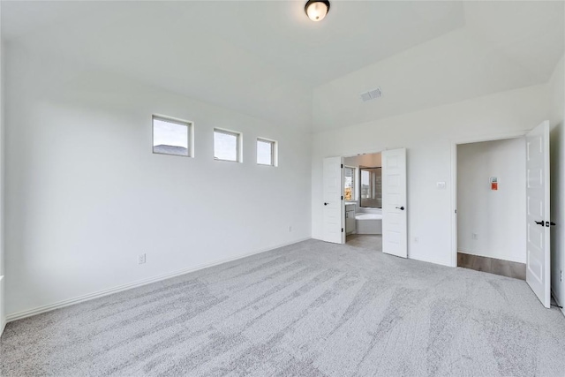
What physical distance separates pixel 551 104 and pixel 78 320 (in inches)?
236

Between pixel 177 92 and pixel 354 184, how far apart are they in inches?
245

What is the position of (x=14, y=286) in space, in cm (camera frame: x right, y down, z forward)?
(-268, 98, 222)

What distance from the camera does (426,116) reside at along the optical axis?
3.99m

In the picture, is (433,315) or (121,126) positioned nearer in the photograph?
(433,315)

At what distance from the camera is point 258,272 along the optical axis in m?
3.43

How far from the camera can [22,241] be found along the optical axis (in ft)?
7.41

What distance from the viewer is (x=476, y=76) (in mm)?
3184

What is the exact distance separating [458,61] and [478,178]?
7.67ft

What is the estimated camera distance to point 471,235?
14.2 feet

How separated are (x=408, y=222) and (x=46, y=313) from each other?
17.1ft

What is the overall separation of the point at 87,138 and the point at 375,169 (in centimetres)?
794

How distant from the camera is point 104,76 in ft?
8.96

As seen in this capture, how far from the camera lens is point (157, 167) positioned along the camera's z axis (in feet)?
10.4

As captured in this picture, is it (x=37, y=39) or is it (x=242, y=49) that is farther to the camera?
(x=242, y=49)

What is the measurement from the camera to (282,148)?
5004mm

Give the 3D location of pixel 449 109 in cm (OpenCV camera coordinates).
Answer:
(283, -134, 376)

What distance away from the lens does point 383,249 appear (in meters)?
4.41

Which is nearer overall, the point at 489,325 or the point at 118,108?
the point at 489,325

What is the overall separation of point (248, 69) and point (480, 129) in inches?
147

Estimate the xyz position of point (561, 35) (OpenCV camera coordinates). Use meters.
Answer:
(2.72, -1.49, 2.16)
